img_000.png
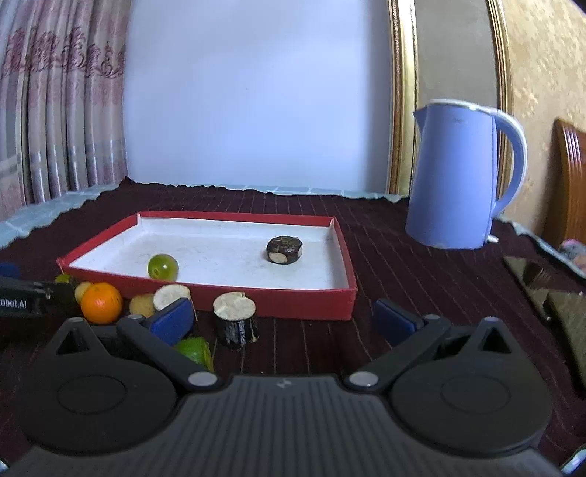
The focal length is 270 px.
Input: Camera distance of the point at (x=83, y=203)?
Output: Somewhere near 0.572 metres.
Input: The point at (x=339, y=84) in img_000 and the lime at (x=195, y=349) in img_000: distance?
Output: 0.912 metres or so.
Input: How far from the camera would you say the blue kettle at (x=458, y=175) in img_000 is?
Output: About 0.343 metres.
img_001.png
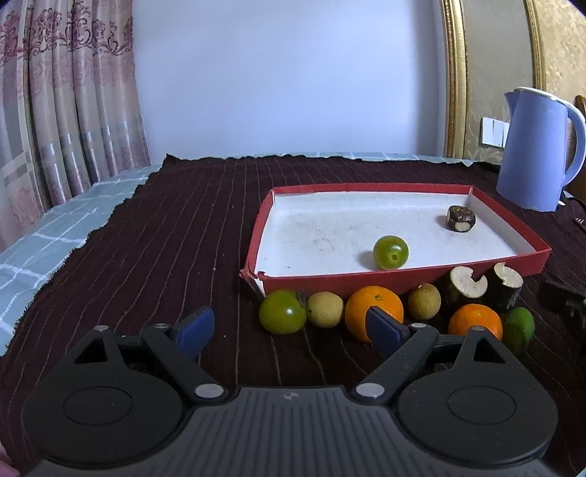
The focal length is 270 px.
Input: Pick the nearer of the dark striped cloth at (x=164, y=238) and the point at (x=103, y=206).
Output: the dark striped cloth at (x=164, y=238)
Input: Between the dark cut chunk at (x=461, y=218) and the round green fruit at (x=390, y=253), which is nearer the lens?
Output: The closer one is the round green fruit.
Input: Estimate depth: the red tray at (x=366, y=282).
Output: About 0.201 metres from the camera.
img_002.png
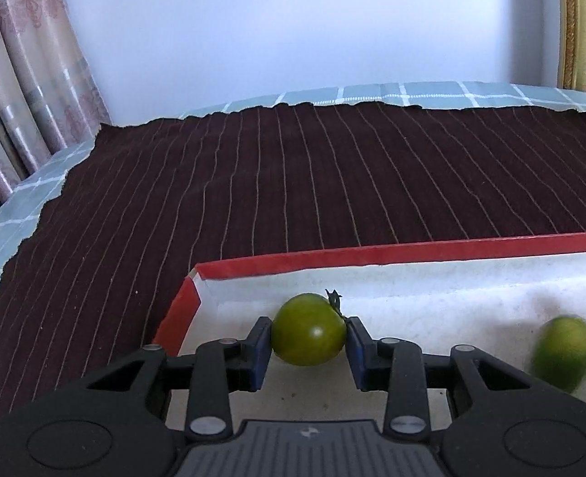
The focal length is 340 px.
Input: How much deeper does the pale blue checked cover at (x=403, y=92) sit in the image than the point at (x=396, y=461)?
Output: Estimated 0.371 metres.
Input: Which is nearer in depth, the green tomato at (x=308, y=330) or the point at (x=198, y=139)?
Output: The closer one is the green tomato at (x=308, y=330).
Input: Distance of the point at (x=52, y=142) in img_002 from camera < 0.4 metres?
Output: no
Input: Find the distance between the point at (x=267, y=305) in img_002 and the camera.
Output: Its depth is about 0.194 metres.
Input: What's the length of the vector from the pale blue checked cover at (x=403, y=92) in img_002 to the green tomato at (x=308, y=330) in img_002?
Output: It's about 0.396 metres.
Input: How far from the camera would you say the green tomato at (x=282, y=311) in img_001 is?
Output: 0.182 metres from the camera.
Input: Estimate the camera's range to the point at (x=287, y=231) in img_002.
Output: 0.247 metres.
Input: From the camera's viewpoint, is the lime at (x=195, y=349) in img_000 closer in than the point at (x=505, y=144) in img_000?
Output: yes
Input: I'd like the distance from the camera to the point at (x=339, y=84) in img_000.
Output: About 0.816 metres.
